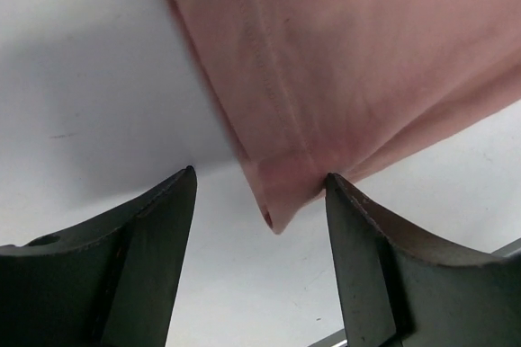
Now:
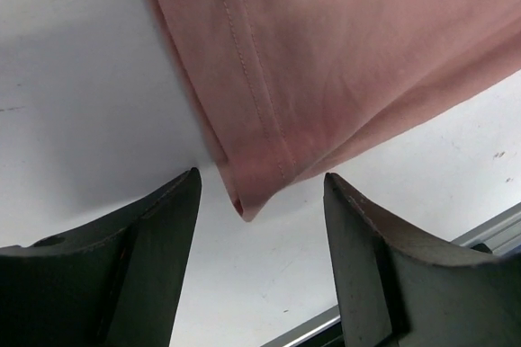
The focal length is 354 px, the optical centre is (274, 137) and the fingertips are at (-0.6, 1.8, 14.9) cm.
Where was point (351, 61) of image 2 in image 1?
[372, 82]
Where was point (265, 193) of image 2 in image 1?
[293, 206]
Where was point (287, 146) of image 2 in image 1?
[313, 162]
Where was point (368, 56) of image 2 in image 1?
[389, 76]
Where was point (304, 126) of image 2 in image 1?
[329, 143]
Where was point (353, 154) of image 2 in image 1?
[378, 168]
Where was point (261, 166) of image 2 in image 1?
[288, 180]
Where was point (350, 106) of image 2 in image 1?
[373, 123]
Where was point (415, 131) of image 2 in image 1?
[442, 145]
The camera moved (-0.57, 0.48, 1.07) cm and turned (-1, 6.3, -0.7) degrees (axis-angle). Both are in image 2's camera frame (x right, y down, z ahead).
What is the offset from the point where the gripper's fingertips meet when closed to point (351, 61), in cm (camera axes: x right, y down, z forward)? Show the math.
In image 1: (372, 82)
Lens distortion: small
Without the rotation = (372, 82) rotated by (1, -6.3, 0.7) degrees = (332, 78)
Disparity in x = 332 - 351 = -19 px
Pixels from centre = 332 - 274 = 58 px
Depth = (focal length · move right - pixels from centre · move ahead) / disparity = (354 · (-0.57) - 58 · 1.07) / (-19) = (-201.78 - 62.06) / (-19) = -263.84 / (-19) = 13.9 cm
Right of the camera = (x - centre x) · depth / focal length = (351 - 274) · 13.9 / 354 = 3.0 cm
Down from the camera = (y - centre y) · depth / focal length = (61 - 137) · 13.9 / 354 = -3.0 cm
Offset = (right, down, depth) - fingertips = (3.0, -3.0, 13.9) - (-0.6, 1.8, 14.9) = (3.6, -4.8, -1.0) cm
If I closed now, would that point be between the fingertips? no
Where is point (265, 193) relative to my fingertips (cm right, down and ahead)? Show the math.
In image 1: (293, 206)
Lens distortion: small
Without the rotation = (293, 206) rotated by (1, -6.3, 0.7) degrees = (253, 200)
Disparity in x = 253 - 265 = -12 px
Pixels from centre = 253 - 274 = -21 px
Depth = (focal length · move right - pixels from centre · move ahead) / disparity = (354 · (-0.57) - (-21) · 1.07) / (-12) = (-201.78 - (-22.47)) / (-12) = -179.31 / (-12) = 14.9 cm
Right of the camera = (x - centre x) · depth / focal length = (265 - 274) · 14.9 / 354 = -0.4 cm
Down from the camera = (y - centre y) · depth / focal length = (193 - 137) · 14.9 / 354 = 2.4 cm
Offset = (right, down, depth) - fingertips = (-0.4, 2.4, 14.9) - (-0.6, 1.8, 14.9) = (0.2, 0.6, 0.0) cm
If I closed now, would that point be between the fingertips? yes
